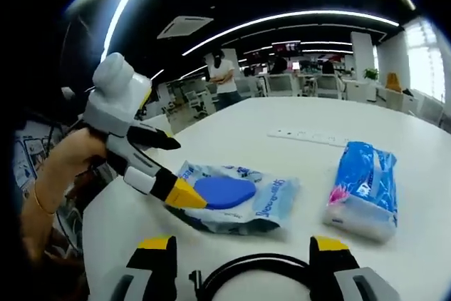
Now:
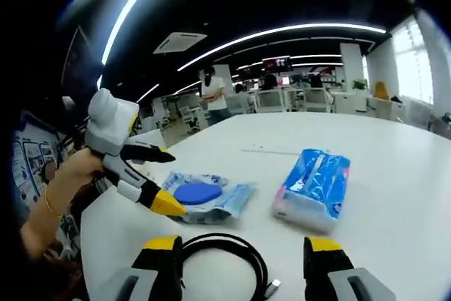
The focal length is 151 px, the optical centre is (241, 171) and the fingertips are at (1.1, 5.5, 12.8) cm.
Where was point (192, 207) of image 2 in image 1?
[221, 213]
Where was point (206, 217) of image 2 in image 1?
[241, 226]
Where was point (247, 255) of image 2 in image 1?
[305, 278]
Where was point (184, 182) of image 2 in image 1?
[202, 175]
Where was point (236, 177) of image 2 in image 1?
[269, 170]
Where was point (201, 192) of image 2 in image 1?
[230, 191]
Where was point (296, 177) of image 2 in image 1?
[356, 178]
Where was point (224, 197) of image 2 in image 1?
[261, 198]
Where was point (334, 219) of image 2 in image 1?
[395, 227]
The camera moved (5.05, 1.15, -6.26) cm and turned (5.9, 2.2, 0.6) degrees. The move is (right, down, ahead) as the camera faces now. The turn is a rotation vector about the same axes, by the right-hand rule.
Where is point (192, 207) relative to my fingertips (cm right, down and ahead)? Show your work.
Same point in image 1: (221, 213)
Lens distortion: small
Without the rotation = (221, 213) rotated by (-5.9, -2.2, -0.6) degrees = (215, 231)
Shift in y = 231 - 207 = 24 px
Pixels from centre = 231 - 171 = 60 px
Depth = (focal length * move down - pixels from centre * move ahead) / shift = (151 * 1.15 - 60 * (-6.26)) / 24 = (173.65 - (-375.6)) / 24 = 549.25 / 24 = 22.9 cm
Right of the camera ~ -7.8 cm
Down from the camera ~ 5.7 cm
Offset = (right, down, depth) - fingertips = (-7.8, 5.7, 22.9) - (1.1, 5.5, 12.8) = (-8.9, 0.2, 10.1) cm
Between the fingers? no
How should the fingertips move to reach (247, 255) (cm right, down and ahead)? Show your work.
Same point in image 1: (305, 278)
Lens distortion: too large to triangulate
Estimated depth ~ 16.3 cm
Right of the camera ~ 0.8 cm
Down from the camera ~ 10.2 cm
Offset = (right, down, depth) - fingertips = (0.8, 10.2, 16.3) - (1.1, 5.5, 12.8) = (-0.3, 4.7, 3.5) cm
Between the fingers? no
